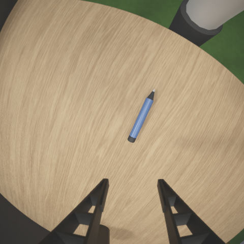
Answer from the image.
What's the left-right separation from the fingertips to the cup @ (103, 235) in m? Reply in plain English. The lateral move that lines the hand up with the cup @ (103, 235) is 0.079m left.
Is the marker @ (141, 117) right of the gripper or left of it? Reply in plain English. Compared with the jaws, the marker @ (141, 117) is off to the right.
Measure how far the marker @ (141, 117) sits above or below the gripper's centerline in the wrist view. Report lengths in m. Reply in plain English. From the hand camera's perspective, the marker @ (141, 117) is offset from the gripper centerline by 0.041m up.
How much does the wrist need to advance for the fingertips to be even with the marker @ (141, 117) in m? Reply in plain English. The marker @ (141, 117) lies ahead of the gripper tips, along the gripper axis, by 0.104m.
